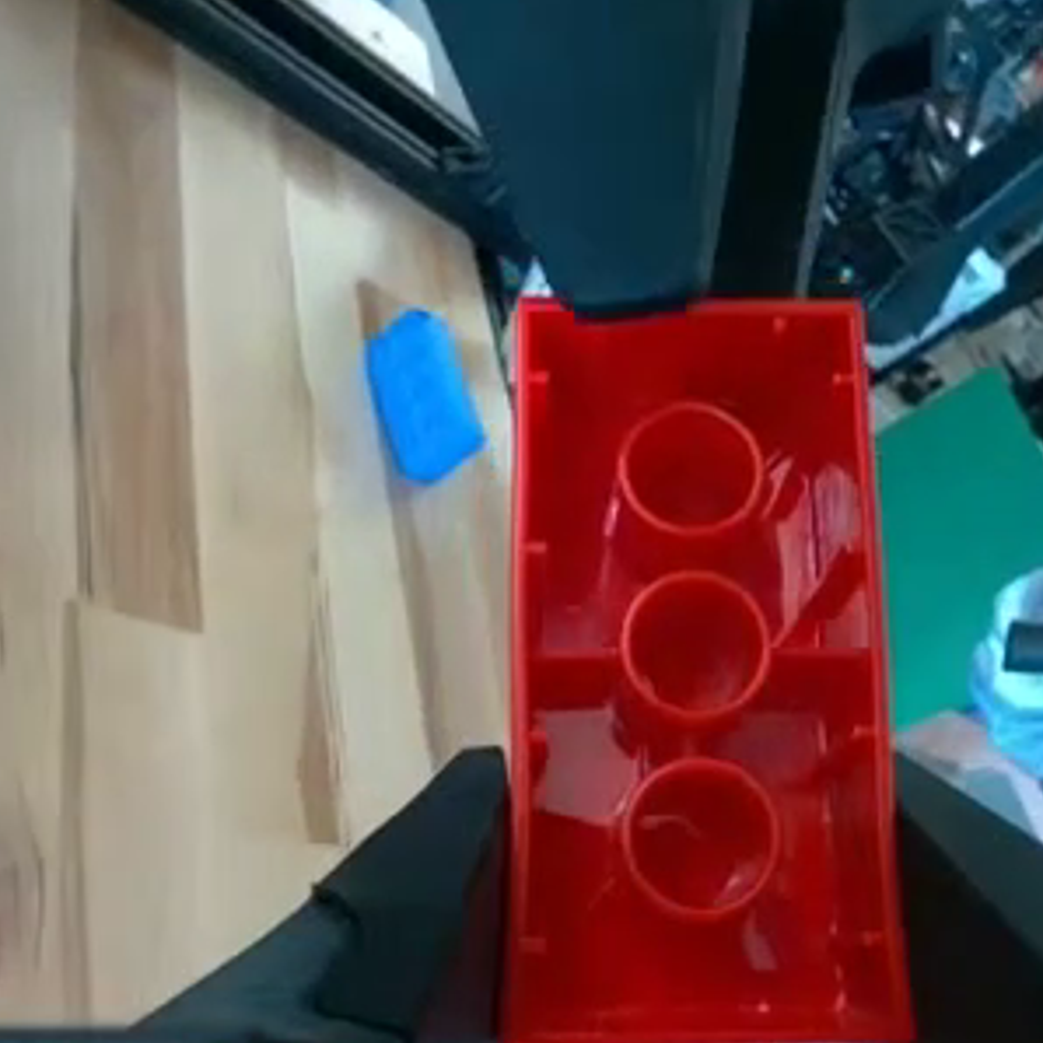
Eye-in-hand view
**Question:** Distance of the blue block located at column 421, row 397 from the lens in mm?
**Answer:** About 472 mm.

**Question:** Tell me how long the blue block located at column 421, row 397 is, end to end. Use mm.
**Answer:** About 70 mm.

**Question:** For the blue block located at column 421, row 397, is its width over 79 mm?
**Answer:** No.

